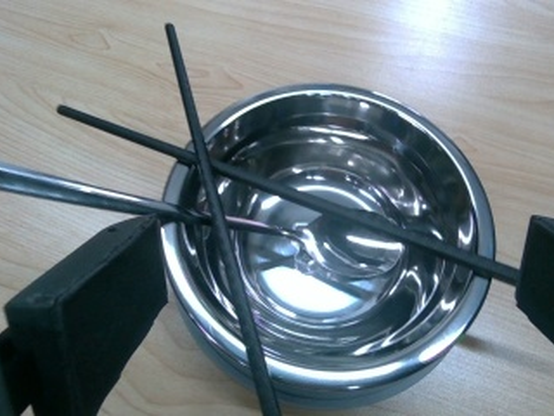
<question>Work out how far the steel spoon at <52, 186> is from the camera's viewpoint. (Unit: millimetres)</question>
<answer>Approximately 130 millimetres.</answer>
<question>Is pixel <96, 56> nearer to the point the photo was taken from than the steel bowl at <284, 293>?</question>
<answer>no</answer>
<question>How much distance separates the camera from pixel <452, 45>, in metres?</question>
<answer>Estimated at 0.272 metres.</answer>
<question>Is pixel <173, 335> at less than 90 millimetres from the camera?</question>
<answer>no</answer>
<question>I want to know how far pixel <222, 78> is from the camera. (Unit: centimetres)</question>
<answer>The depth is 25.5 centimetres.</answer>
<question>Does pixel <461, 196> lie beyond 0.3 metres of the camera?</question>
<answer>no</answer>
